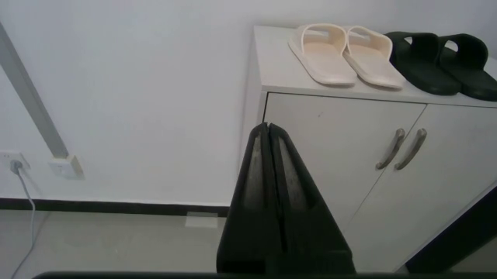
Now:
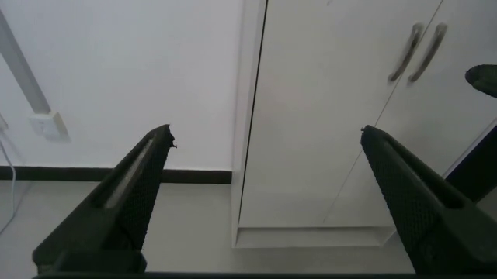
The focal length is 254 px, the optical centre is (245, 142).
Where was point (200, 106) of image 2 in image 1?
[206, 154]
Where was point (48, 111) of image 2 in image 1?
[66, 156]
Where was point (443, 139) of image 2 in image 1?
[428, 209]
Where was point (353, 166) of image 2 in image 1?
[345, 227]
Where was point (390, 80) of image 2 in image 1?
[378, 168]
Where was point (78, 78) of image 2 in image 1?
[93, 130]
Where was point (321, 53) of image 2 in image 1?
[314, 151]
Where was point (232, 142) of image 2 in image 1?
[235, 183]
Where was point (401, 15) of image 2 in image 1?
[386, 124]
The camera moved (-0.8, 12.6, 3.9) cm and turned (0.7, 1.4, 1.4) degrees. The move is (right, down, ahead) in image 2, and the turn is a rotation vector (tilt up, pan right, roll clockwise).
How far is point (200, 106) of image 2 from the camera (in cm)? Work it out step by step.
Match in image 1: (206, 154)
Lens distortion: small
Corrected for the turn = (206, 154) rotated by (-0.7, -1.4, -1.4) degrees = (200, 158)
Disparity in y = 158 - 106 = 52 px
Pixels from centre = 158 - 142 = 16 px
Depth = (focal length * move down - pixels from centre * move ahead) / disparity = (254 * 12.6 - 16 * 3.9) / 52 = (3200.4 - 62.4) / 52 = 3138 / 52 = 60.3 cm
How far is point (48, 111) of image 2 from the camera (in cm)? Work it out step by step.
Match in image 1: (66, 156)
Lens distortion: small
Corrected for the turn = (66, 156) rotated by (-0.7, -1.4, -1.4) degrees = (57, 164)
Disparity in y = 164 - 111 = 53 px
Pixels from centre = 164 - 142 = 22 px
Depth = (focal length * move down - pixels from centre * move ahead) / disparity = (254 * 12.6 - 22 * 3.9) / 53 = (3200.4 - 85.8) / 53 = 3114.6 / 53 = 58.8 cm
